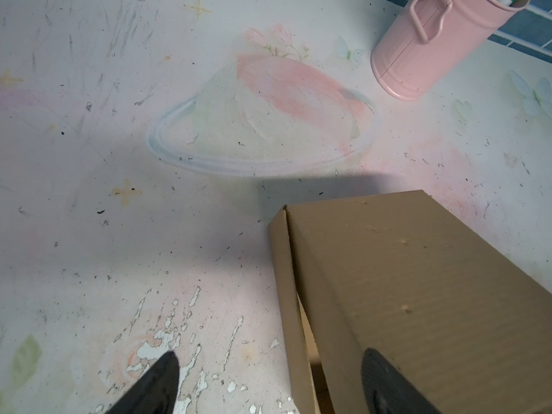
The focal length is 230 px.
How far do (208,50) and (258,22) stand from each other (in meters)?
0.08

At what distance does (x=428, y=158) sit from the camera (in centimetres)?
33.0

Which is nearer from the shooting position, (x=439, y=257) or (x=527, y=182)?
(x=439, y=257)

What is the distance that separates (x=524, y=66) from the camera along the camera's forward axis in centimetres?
46.1

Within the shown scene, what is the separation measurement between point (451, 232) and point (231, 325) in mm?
208

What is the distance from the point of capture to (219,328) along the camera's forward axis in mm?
198

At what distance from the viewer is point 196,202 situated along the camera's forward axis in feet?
0.74

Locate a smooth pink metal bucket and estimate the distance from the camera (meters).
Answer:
[422, 53], 0.288 meters

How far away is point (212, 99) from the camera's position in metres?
0.26

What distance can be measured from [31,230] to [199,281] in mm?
140

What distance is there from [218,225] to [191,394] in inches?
5.34

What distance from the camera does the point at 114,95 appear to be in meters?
0.23

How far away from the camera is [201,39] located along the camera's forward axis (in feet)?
0.92

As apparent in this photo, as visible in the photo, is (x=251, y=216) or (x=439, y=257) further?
(x=251, y=216)

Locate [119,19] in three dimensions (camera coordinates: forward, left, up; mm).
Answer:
(257, 167, 185)

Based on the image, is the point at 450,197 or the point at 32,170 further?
the point at 450,197

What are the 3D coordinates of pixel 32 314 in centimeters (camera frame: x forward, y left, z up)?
(16.6, 18.8, -7.7)

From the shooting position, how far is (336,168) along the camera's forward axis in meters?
0.28
